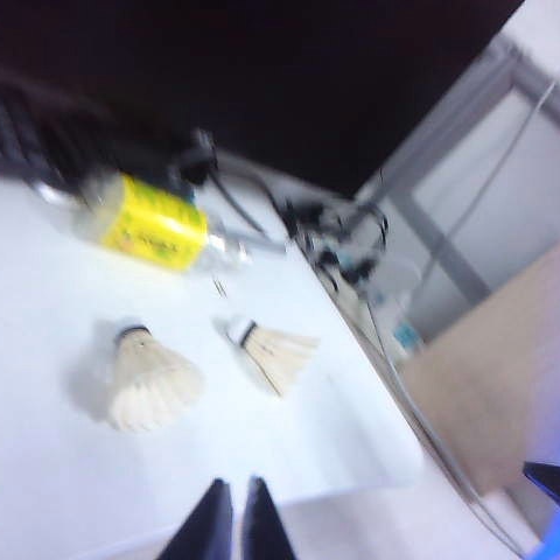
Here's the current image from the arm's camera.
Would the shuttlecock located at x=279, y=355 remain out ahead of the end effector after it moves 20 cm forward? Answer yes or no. yes
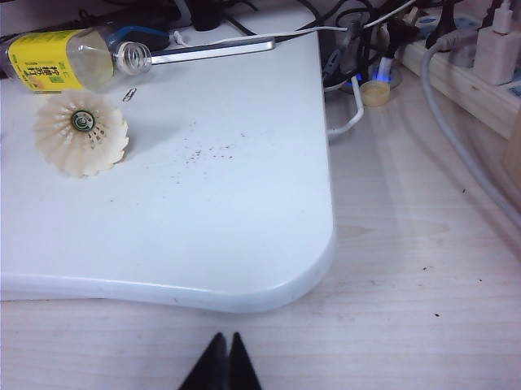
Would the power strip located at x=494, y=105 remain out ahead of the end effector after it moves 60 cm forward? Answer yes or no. no
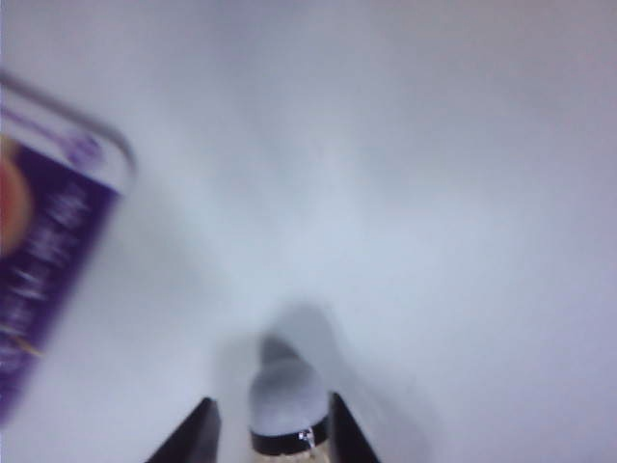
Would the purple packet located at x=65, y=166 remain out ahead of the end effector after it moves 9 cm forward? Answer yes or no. no
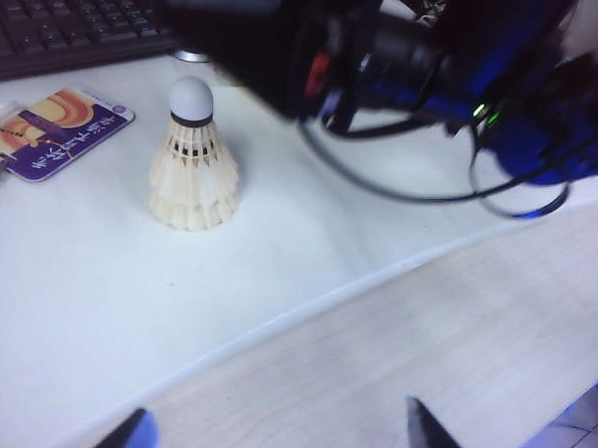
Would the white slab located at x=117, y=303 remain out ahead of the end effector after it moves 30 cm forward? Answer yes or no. no
